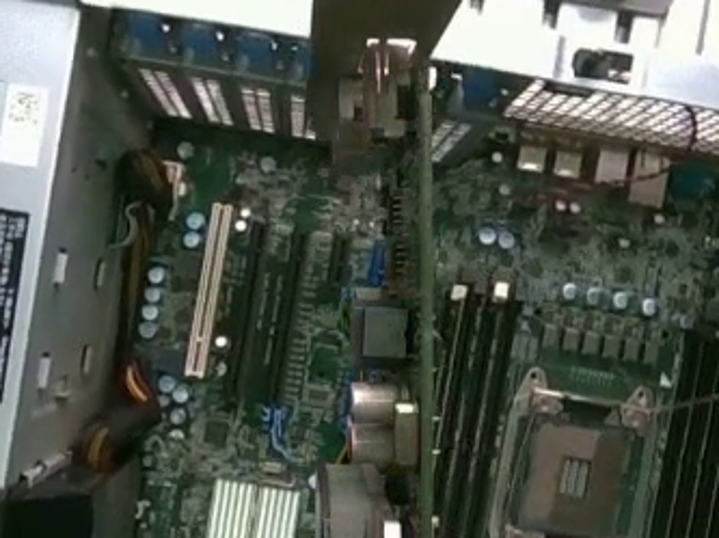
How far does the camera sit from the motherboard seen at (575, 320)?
43.7 centimeters.

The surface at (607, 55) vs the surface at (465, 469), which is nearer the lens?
The surface at (607, 55).

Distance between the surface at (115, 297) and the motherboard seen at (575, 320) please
22.9 centimeters.

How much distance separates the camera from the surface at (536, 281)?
43.7 centimeters.

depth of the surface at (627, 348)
43.5 centimeters.

